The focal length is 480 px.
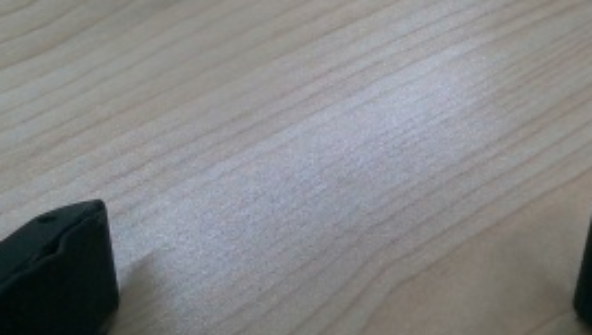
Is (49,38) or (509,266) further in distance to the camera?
(49,38)

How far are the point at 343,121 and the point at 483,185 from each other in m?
0.04

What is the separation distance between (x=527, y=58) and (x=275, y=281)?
0.09 meters

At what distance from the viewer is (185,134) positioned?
0.11 meters

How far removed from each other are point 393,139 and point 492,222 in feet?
0.09

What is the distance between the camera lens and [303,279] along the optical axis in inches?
3.80

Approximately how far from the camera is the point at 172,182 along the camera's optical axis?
0.11 meters

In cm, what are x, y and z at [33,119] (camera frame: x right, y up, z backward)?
(-6.3, 1.2, -11.5)

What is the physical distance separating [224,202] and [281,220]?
0.01m

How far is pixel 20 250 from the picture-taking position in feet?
0.21

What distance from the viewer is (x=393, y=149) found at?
11.1cm

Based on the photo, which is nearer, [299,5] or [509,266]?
[509,266]

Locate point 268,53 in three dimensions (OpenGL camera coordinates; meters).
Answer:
(-0.007, 0.029, -0.125)

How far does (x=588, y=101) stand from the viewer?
0.386 ft

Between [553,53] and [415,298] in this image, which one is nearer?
[415,298]

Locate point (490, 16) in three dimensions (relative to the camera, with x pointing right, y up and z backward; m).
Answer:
(0.053, 0.041, -0.131)

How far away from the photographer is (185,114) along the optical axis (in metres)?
0.12

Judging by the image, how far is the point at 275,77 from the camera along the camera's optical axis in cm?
12.1

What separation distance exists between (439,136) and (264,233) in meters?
0.05

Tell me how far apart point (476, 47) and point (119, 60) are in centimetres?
9.3

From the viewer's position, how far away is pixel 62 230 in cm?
7.1
